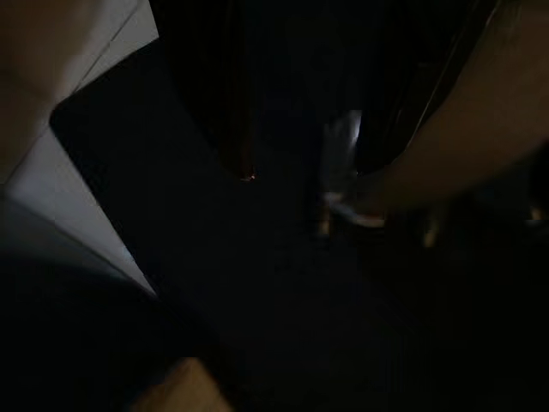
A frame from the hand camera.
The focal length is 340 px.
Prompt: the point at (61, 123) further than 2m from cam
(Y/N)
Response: N.

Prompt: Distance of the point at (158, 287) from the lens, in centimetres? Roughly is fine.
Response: 69cm.

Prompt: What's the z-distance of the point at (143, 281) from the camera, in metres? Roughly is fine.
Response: 0.69m.

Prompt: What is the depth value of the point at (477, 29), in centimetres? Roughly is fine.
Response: 6cm.

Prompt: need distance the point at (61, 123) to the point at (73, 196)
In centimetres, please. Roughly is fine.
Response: 18cm.

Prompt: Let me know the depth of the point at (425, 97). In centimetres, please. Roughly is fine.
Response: 7cm.

